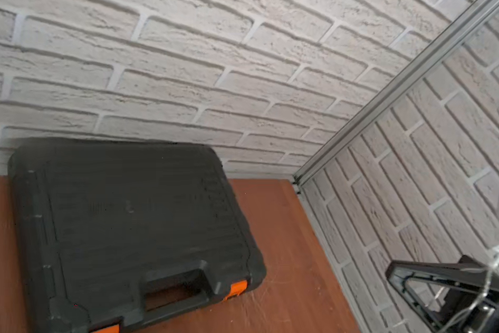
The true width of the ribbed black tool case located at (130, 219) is 351 millimetres.
